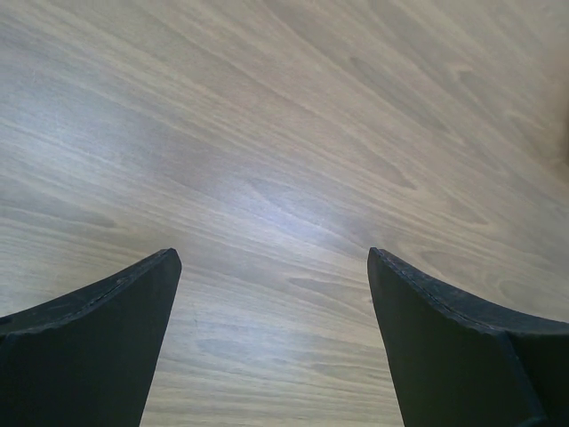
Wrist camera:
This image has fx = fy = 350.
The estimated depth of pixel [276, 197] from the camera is 299 mm.
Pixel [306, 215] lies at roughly 313 mm from the camera.
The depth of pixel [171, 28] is 253 mm.
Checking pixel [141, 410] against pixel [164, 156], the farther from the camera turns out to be pixel [164, 156].
